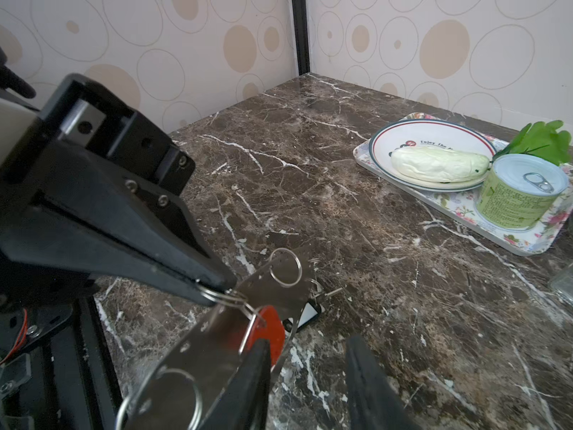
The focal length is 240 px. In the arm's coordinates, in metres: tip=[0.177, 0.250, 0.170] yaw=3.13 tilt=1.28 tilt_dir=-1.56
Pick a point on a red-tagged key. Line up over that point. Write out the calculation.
Red-tagged key: at (268, 330)
Spot straight below the gripper: (322, 421)
Offset right in the image ~ -0.019 m
Offset up in the image ~ 0.014 m
Image right, in the arm's axes = (cos(yaw), sin(yaw)) = (cos(3.13), sin(3.13)) = (-1.000, 0.012)
Image up, in the arm's axes = (-sin(yaw), cos(yaw)) = (-0.012, -1.000)
Move = offset right * image right + offset up * image up = -0.019 * (-1.000, 0.012) + 0.014 * (-0.012, -1.000) = (0.019, -0.014) m
Goal = tip + move = (0.177, 0.250) + (0.019, -0.014) = (0.196, 0.236) m
Length of the move = sqrt(0.019**2 + (-0.014)**2) = 0.024 m
Lined up before moving (within 0.02 m)? 0.024 >= 0.02, so no
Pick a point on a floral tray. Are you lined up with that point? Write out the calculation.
Floral tray: at (528, 242)
Spot straight below the gripper: (322, 421)
Offset right in the image ~ 0.267 m
Offset up in the image ~ 0.156 m
Image right, in the arm's axes = (cos(yaw), sin(yaw)) = (cos(3.13), sin(3.13)) = (-1.000, 0.012)
Image up, in the arm's axes = (-sin(yaw), cos(yaw)) = (-0.012, -1.000)
Move = offset right * image right + offset up * image up = 0.267 * (-1.000, 0.012) + 0.156 * (-0.012, -1.000) = (-0.269, -0.153) m
Goal = tip + move = (0.177, 0.250) + (-0.269, -0.153) = (-0.092, 0.097) m
Length of the move = sqrt((-0.269)**2 + (-0.153)**2) = 0.309 m
Lined up (within 0.02 m)? 0.309 >= 0.02, so no
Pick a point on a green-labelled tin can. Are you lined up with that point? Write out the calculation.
Green-labelled tin can: at (524, 184)
Spot straight below the gripper: (322, 421)
Offset right in the image ~ 0.252 m
Offset up in the image ~ 0.190 m
Image right, in the arm's axes = (cos(yaw), sin(yaw)) = (cos(3.13), sin(3.13)) = (-1.000, 0.012)
Image up, in the arm's axes = (-sin(yaw), cos(yaw)) = (-0.012, -1.000)
Move = offset right * image right + offset up * image up = 0.252 * (-1.000, 0.012) + 0.190 * (-0.012, -1.000) = (-0.254, -0.187) m
Goal = tip + move = (0.177, 0.250) + (-0.254, -0.187) = (-0.077, 0.063) m
Length of the move = sqrt((-0.254)**2 + (-0.187)**2) = 0.315 m
Lined up (within 0.02 m)? 0.315 >= 0.02, so no
